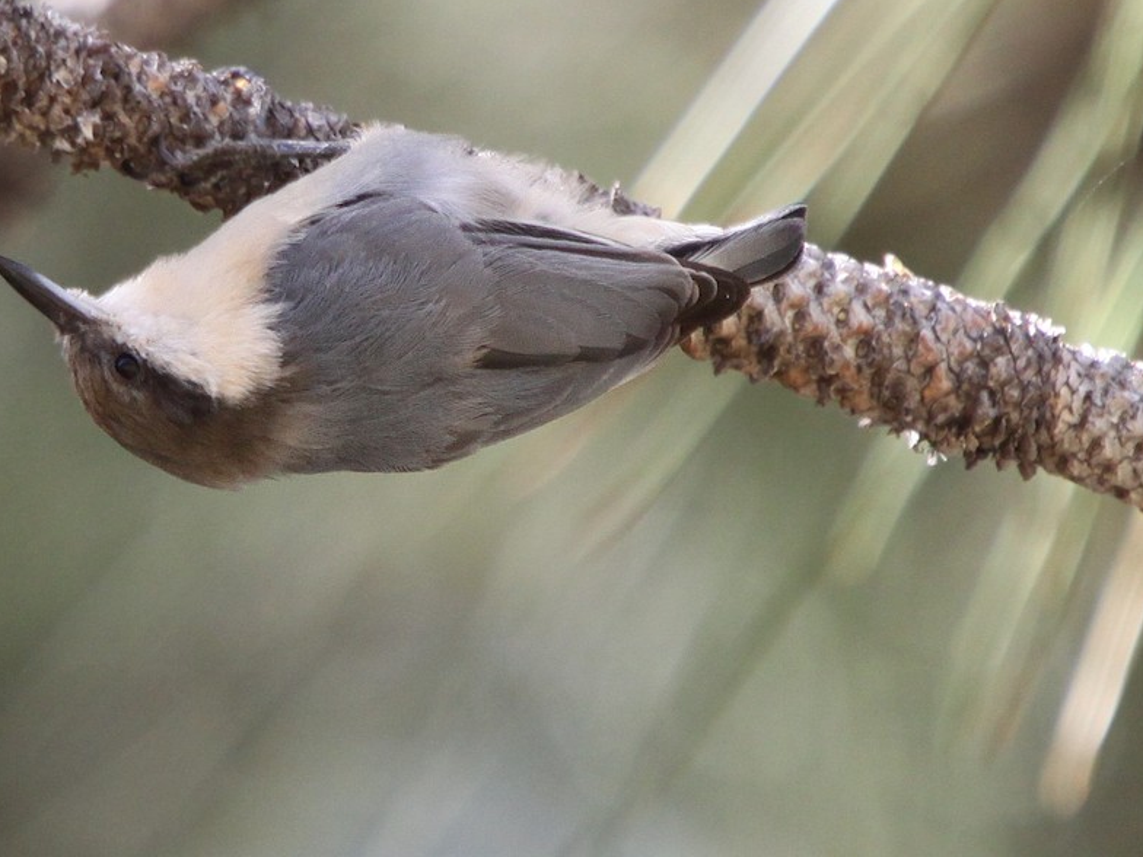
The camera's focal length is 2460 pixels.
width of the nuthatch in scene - 4.0 cm
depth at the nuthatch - 29.8 cm
